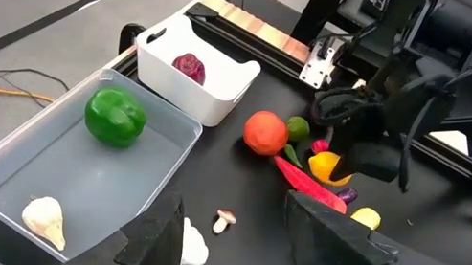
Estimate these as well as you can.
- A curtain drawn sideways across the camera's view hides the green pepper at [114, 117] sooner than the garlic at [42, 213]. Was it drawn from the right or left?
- right
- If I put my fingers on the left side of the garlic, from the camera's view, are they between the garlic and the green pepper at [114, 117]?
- no
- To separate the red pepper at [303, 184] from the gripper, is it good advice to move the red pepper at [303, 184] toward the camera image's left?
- no
